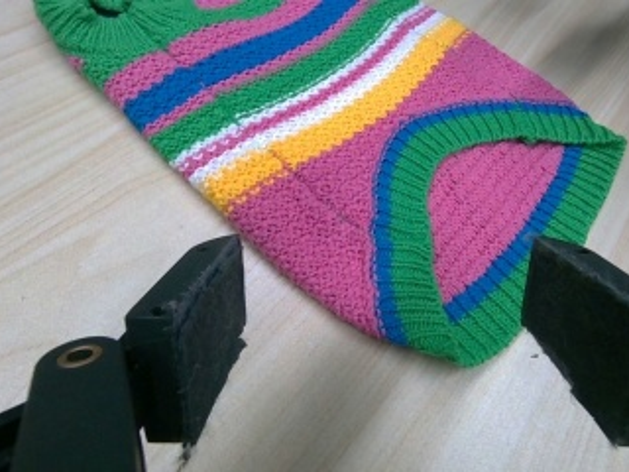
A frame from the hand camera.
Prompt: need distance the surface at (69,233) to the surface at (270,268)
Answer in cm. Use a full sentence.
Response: The surface at (69,233) and the surface at (270,268) sit about 7.1 cm from each other.

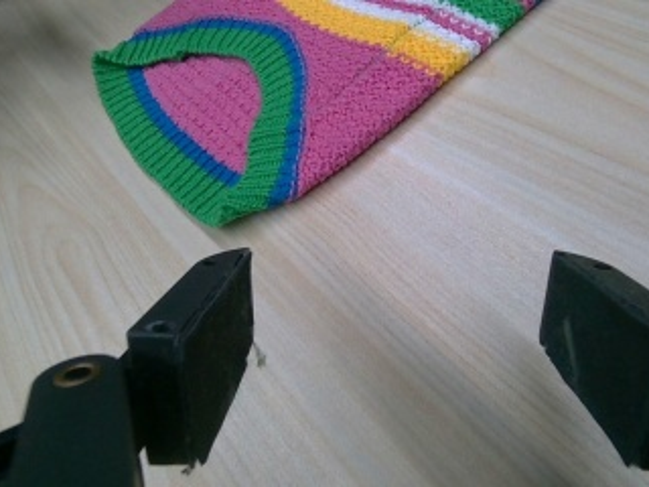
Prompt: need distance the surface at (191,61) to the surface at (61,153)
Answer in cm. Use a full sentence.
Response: The surface at (191,61) and the surface at (61,153) sit about 7.8 cm from each other.

